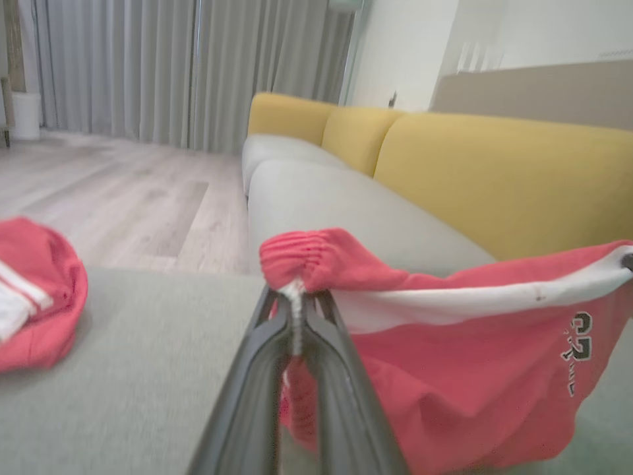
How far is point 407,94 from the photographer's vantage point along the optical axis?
2.11 meters

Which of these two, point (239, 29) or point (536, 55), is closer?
point (536, 55)

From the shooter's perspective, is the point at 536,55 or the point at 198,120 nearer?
the point at 536,55

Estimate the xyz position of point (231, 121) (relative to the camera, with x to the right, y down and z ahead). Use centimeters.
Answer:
(-91.4, -125.7, 347.3)

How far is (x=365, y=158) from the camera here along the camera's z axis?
5.834 feet

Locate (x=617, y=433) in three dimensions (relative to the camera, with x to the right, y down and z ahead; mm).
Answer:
(261, 169, 272)

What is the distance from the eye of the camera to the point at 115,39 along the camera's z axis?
297.0cm

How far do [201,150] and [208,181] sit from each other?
4.625 ft

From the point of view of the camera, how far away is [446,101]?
1.76 m

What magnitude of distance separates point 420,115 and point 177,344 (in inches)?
57.15

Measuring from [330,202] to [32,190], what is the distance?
1.60 meters

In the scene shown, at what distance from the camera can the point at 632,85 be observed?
0.92m

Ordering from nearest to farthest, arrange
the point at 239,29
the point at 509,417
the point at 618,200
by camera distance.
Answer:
the point at 509,417, the point at 618,200, the point at 239,29

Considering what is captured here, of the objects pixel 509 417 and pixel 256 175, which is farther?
pixel 256 175

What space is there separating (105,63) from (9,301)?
3.76 m

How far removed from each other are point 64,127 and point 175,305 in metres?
3.92

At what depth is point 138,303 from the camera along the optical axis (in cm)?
31.6

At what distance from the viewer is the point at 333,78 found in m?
3.55

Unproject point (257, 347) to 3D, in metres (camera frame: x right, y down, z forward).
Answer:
(-0.013, 0.025, 0.071)

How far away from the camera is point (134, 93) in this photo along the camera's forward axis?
3.18 meters

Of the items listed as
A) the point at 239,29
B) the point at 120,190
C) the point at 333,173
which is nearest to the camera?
the point at 333,173

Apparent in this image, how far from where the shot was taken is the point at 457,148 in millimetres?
1081

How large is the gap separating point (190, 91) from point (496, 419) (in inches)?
148.19
